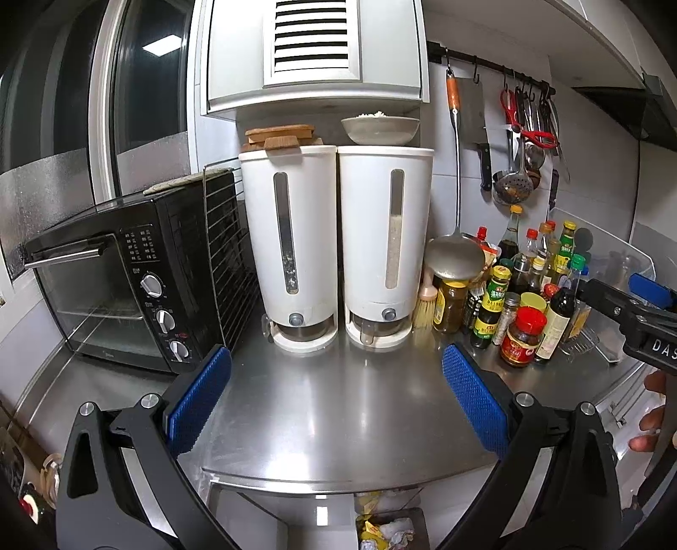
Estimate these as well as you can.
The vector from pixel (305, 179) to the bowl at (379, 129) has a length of 14.0 centimetres.
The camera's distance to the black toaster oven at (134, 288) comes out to 32.6 centimetres.
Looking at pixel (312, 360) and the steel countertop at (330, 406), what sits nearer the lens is the steel countertop at (330, 406).
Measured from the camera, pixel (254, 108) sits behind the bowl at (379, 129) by 7.2 centimetres.
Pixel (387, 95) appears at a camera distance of 39.6 centimetres.
